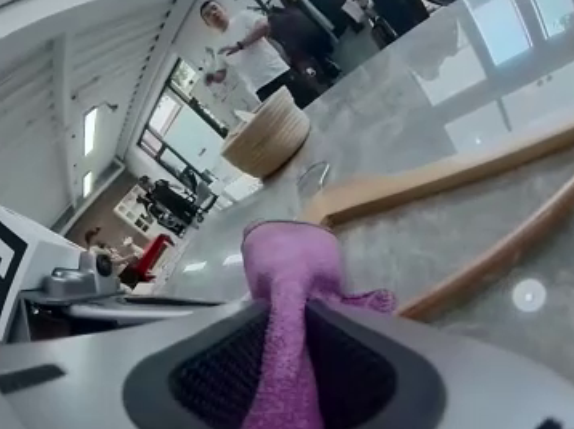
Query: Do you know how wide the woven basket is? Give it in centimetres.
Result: About 8.9 centimetres
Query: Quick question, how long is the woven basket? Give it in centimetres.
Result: About 16.0 centimetres
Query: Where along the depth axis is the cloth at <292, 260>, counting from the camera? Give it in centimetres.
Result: About 12.0 centimetres
